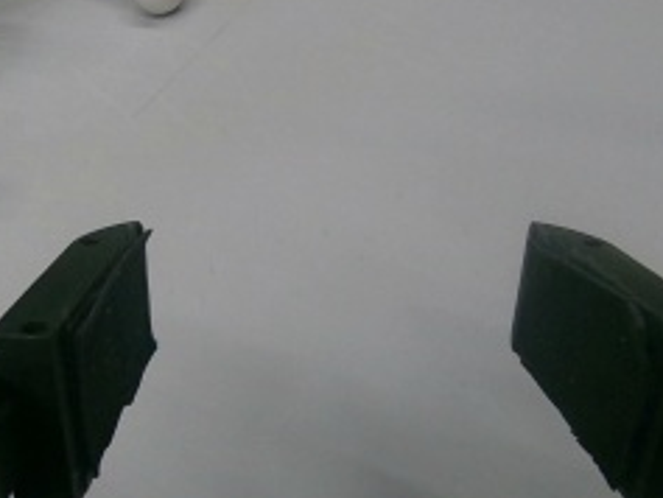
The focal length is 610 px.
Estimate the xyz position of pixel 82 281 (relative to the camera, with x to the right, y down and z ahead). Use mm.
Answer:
(-32, 4, 76)

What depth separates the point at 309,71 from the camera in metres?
0.246

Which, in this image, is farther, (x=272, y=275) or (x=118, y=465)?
(x=272, y=275)

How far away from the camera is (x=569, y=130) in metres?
0.205

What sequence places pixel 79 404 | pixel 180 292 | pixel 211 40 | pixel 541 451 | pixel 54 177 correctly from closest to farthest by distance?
pixel 79 404, pixel 541 451, pixel 180 292, pixel 54 177, pixel 211 40

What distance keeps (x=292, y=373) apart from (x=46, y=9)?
275 mm

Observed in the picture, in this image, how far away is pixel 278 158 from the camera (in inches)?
8.21

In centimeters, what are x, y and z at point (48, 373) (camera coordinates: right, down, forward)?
(-3.1, 1.4, 6.4)

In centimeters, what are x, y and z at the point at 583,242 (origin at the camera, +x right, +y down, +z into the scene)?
(3.7, -0.1, 9.3)

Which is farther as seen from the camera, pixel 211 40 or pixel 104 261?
pixel 211 40

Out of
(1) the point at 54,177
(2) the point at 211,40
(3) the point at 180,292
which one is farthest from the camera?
(2) the point at 211,40

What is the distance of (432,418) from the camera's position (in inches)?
5.43

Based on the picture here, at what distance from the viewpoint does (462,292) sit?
0.162m

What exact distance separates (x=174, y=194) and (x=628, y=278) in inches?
5.94

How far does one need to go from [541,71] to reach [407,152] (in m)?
0.068

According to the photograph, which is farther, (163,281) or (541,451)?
(163,281)

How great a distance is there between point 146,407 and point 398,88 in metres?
0.149

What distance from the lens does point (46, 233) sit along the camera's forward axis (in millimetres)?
192

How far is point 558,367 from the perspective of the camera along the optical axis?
9.1cm

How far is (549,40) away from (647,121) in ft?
0.197

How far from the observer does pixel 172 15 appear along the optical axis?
295 mm

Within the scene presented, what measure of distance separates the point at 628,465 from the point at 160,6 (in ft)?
0.929

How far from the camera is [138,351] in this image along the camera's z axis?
0.294 ft
